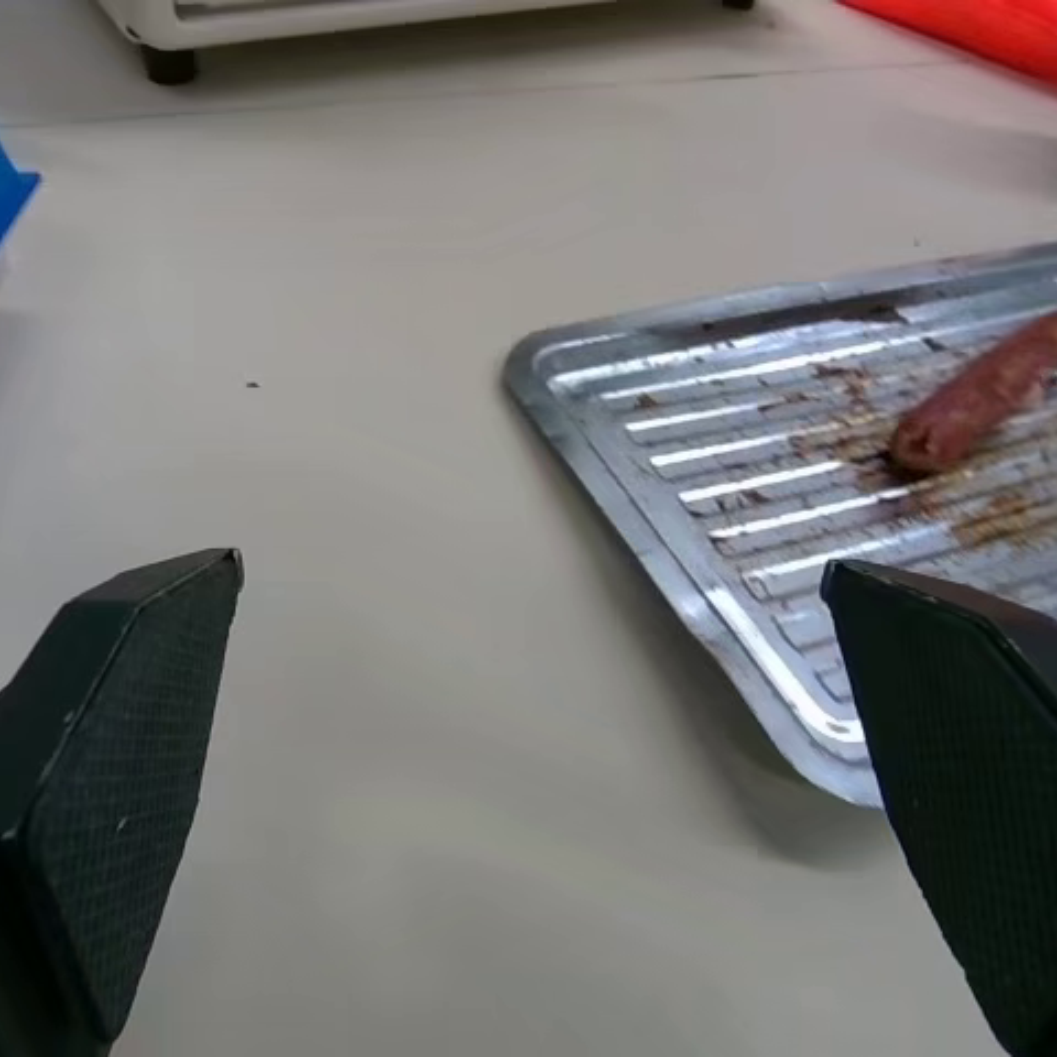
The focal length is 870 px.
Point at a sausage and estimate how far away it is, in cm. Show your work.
Position in the image: (1000, 384)
Edge pixels: (977, 357), (1017, 412)
Size in pixels = sqrt((1017 - 977)**2 + (412 - 357)**2) = 68 px
Actual size ~ 1.8 cm
Distance from the camera = focal length * actual size / size in pixels = 870 * 1.8 / 68 = 23.0 cm
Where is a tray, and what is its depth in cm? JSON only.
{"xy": [723, 423], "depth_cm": 21.7}
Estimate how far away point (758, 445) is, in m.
0.213
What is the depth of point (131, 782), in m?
0.070
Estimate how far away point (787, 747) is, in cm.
15.6
